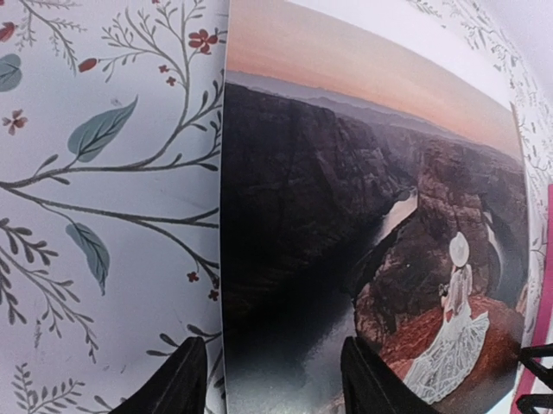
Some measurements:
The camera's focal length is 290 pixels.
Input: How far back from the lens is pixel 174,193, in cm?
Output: 10.5
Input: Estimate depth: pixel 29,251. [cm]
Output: 8.1
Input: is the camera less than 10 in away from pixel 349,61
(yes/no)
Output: yes
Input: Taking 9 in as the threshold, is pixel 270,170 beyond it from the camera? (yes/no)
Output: no
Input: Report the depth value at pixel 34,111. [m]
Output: 0.085
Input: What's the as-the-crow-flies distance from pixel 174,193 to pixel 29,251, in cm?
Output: 6.1
